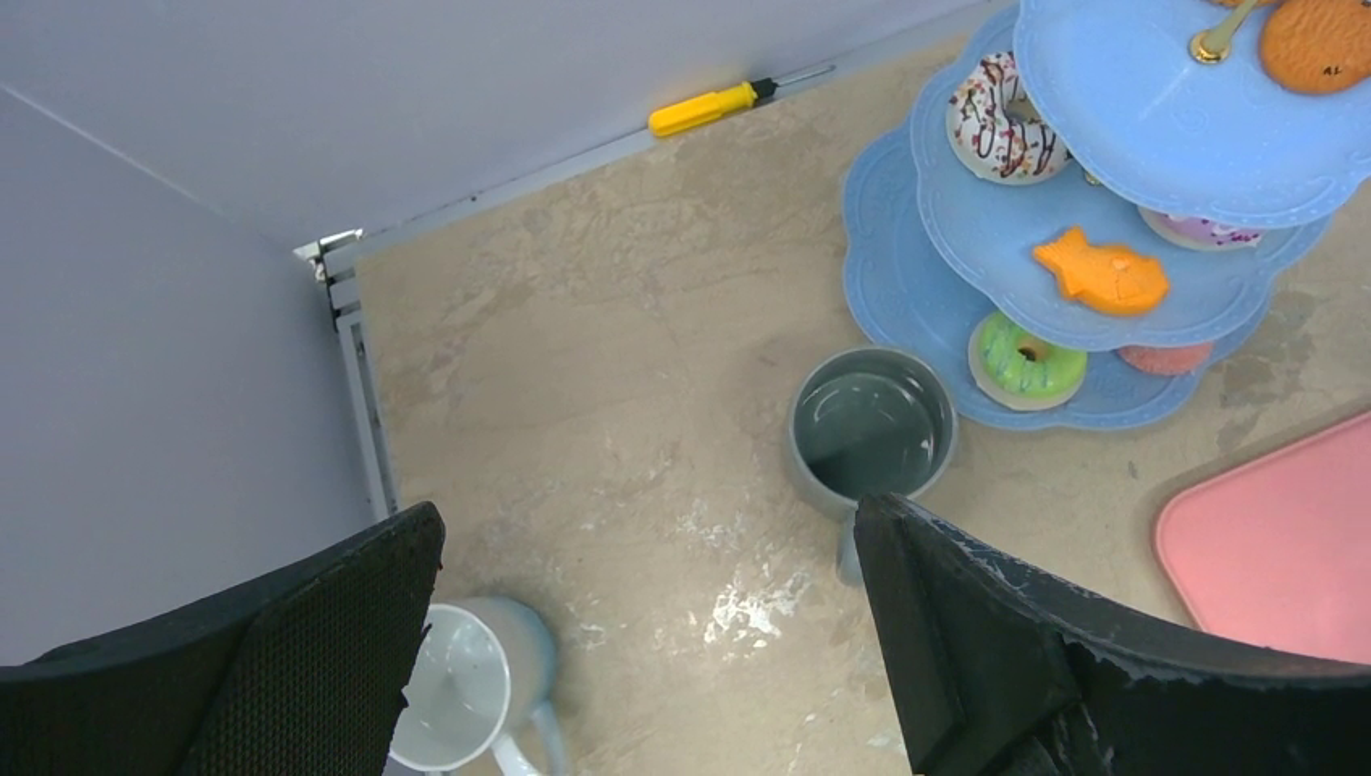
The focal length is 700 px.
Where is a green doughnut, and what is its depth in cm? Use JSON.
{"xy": [1030, 372], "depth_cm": 41.1}
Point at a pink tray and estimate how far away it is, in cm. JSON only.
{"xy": [1263, 534], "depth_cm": 40.9}
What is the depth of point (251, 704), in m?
0.080
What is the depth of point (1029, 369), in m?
0.412
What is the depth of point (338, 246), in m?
0.566
